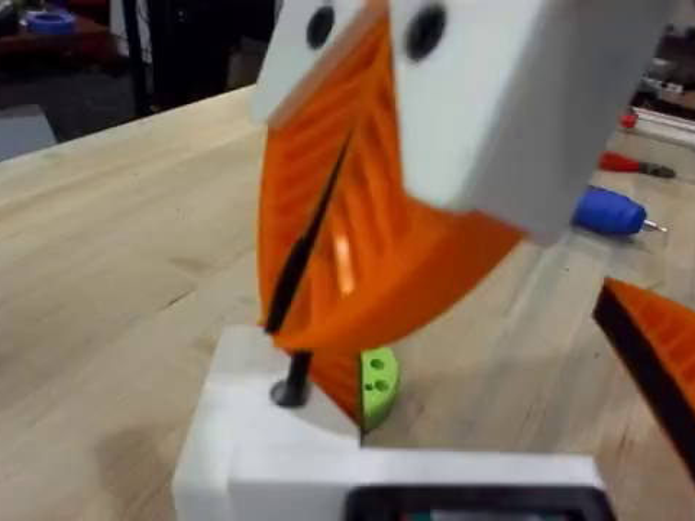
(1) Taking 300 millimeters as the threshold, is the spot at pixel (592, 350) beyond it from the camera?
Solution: Yes
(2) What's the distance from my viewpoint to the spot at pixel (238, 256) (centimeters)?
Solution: 46.9
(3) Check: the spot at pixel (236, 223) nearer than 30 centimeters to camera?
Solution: No
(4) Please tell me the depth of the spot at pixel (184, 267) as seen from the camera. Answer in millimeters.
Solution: 450
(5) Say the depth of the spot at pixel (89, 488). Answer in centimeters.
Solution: 28.9
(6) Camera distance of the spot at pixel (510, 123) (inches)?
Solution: 2.4
